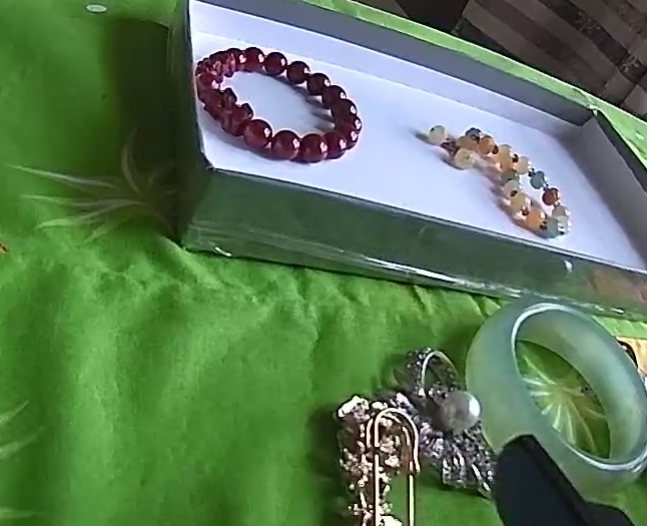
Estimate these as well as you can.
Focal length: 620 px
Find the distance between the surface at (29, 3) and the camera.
26.1 cm.

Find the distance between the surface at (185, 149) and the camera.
19.2 cm.

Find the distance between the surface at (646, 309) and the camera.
27.0 cm.

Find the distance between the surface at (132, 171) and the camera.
20.3 cm.

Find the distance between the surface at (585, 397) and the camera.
22.1 cm.

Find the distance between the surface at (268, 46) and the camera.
30.4 cm.

